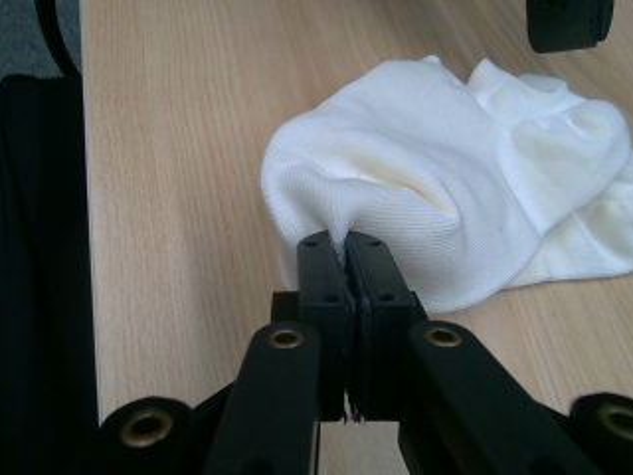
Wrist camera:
Q1. How far back from the lens is the point at (x=592, y=50)? Tell me briefly.
A1. I'd estimate 0.236m.

Q2. How far from the camera would you say the sock at pixel (x=459, y=187) is? Tell me briefly.
A2. 0.114m.

Q3. Work out how far the point at (x=230, y=135) is from the sock at pixel (x=459, y=187). Tell me briefly.
A3. ~0.086m

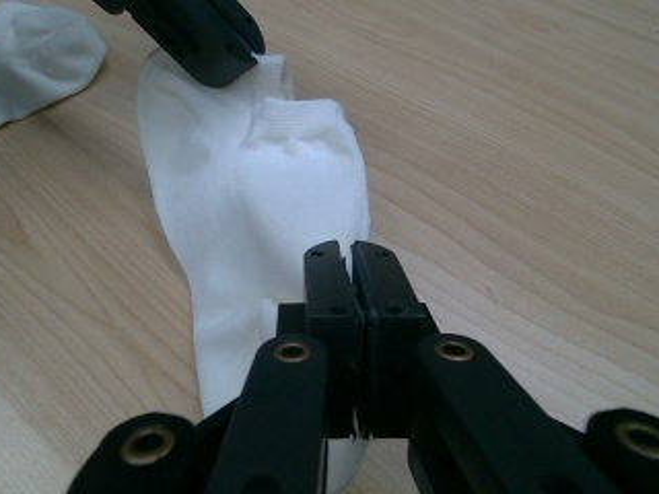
Q4. How far back from the lens is the point at (x=252, y=305)? Tell me briefly.
A4. I'd estimate 0.139m.

Q5. How far from the camera would you say the sock at pixel (x=256, y=194) is? Tell me briefly.
A5. 0.138m.

Q6. Work out how far the sock at pixel (x=256, y=194) is from the point at (x=608, y=381). Tell me briefly.
A6. ~0.139m

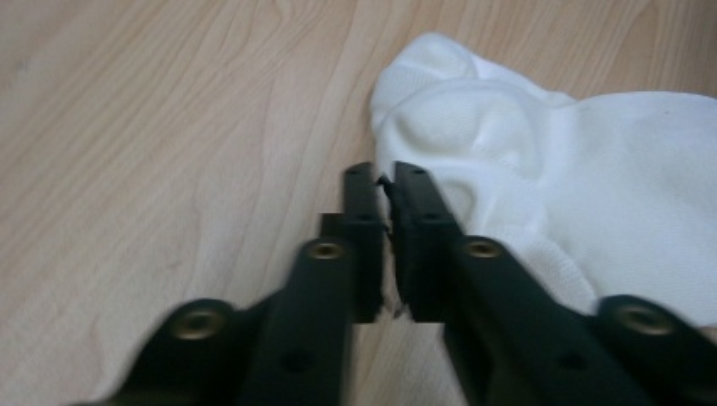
Q7. How far back from the lens is the sock at pixel (x=548, y=170)? Tell me briefly.
A7. I'd estimate 0.109m.

Q8. How far from the camera would you say the point at (x=668, y=334) is? Tell me briefly.
A8. 0.055m.

Q9. Work out how far the point at (x=668, y=334) is from the sock at pixel (x=548, y=170). Tell me briefly.
A9. ~0.062m

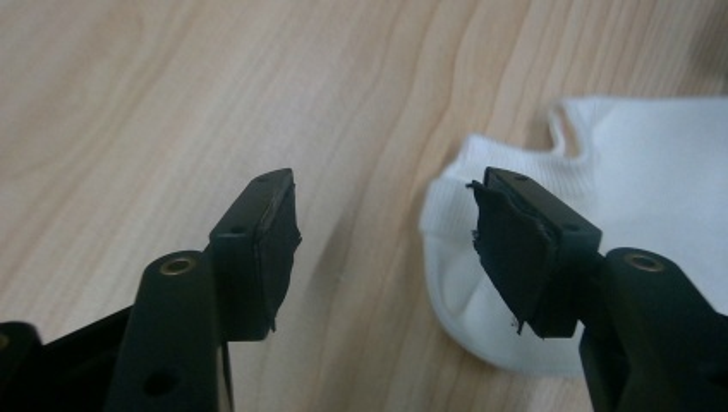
Q10. How far back from the lens is the white sock at pixel (x=636, y=198)? Tell me briefly.
A10. I'd estimate 0.114m.

Q11. How far from the camera would you say the point at (x=416, y=335) is? Tell me briefly.
A11. 0.115m.

Q12. Work out how far the point at (x=313, y=18) is from the white sock at pixel (x=636, y=198). Tell me briefly.
A12. ~0.130m

